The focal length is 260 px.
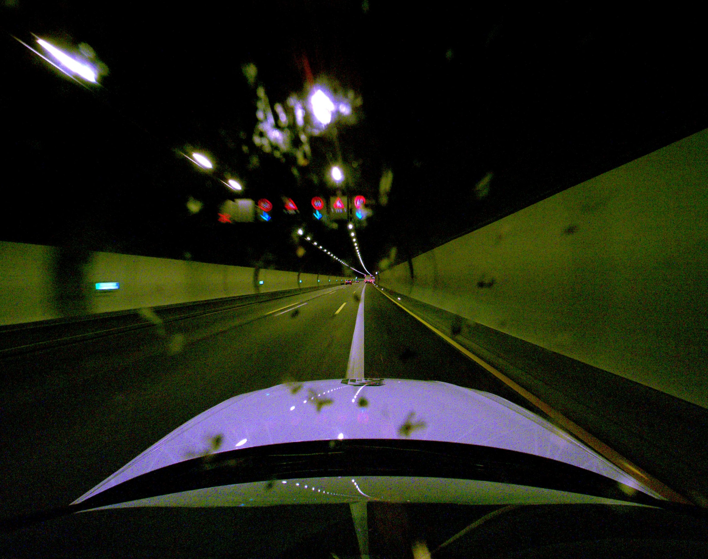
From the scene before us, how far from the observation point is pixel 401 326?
8578 mm

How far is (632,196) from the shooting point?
3.71 meters

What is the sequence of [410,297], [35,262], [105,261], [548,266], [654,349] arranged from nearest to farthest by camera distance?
1. [654,349]
2. [548,266]
3. [35,262]
4. [105,261]
5. [410,297]

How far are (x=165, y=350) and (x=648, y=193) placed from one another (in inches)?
357

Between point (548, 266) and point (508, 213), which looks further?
point (508, 213)

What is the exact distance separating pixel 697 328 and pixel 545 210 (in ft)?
10.2

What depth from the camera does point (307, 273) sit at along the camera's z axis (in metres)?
58.3

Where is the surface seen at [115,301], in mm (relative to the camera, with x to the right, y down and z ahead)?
(-12561, 1220, 13699)

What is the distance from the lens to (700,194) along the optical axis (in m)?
2.99

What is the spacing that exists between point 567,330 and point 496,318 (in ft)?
8.31

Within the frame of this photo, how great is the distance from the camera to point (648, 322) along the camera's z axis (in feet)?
11.5

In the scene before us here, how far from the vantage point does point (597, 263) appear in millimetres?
4369

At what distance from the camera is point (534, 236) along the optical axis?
19.5 feet

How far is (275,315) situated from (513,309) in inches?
363

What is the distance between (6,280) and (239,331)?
30.7 ft

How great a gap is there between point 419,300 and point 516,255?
402 inches

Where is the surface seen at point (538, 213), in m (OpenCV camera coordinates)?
(3.82, -1.35, 5.64)

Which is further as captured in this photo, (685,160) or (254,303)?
(254,303)

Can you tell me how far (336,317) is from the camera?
10.8 meters

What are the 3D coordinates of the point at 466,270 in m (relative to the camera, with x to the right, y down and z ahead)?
(4.07, -0.27, 10.05)

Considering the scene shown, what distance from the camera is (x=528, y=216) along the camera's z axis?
19.6 ft

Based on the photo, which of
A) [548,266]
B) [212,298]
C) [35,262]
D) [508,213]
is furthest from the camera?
[212,298]

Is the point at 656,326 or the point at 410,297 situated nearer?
the point at 656,326
